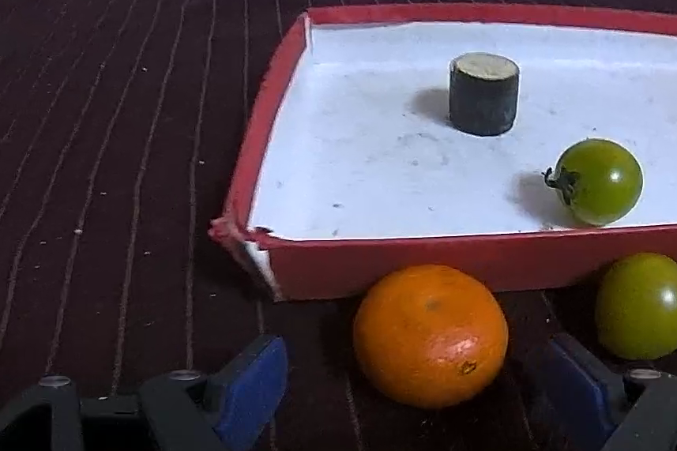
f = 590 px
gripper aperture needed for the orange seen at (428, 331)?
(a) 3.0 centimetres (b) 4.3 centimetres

b

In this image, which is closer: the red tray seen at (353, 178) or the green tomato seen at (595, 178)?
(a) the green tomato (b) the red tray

a

